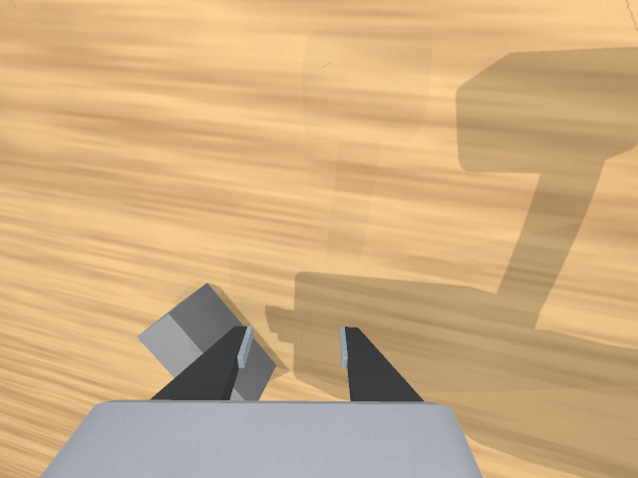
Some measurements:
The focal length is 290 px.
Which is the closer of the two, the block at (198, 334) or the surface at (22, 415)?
the block at (198, 334)
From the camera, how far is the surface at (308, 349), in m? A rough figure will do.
about 0.14m
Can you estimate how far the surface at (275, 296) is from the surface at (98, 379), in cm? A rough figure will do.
about 15cm
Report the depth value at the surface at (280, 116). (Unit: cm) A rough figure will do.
about 11cm
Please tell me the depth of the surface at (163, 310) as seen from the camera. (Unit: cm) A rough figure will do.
about 15cm
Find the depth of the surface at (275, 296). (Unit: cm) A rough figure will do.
about 14cm
